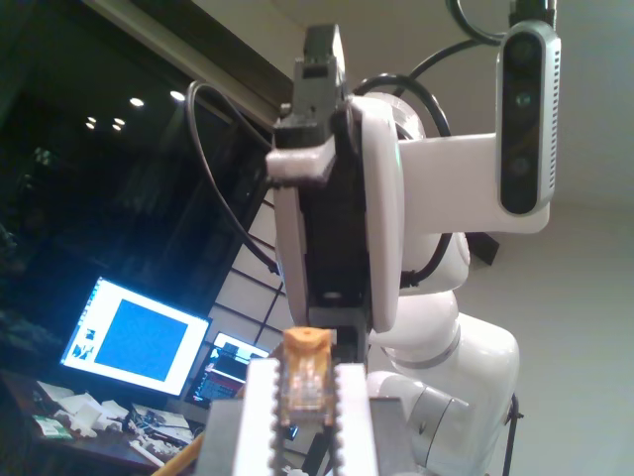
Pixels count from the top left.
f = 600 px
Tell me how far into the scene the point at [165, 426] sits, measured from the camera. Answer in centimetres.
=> Approx. 191.6 cm.
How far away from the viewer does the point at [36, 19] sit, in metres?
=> Approx. 2.558 m.
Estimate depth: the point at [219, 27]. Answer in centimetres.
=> Approx. 253.3 cm.
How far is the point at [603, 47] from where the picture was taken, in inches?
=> Approx. 77.8 in.
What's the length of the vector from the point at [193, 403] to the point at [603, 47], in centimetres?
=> Approx. 194.0 cm.
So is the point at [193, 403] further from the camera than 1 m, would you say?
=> Yes.
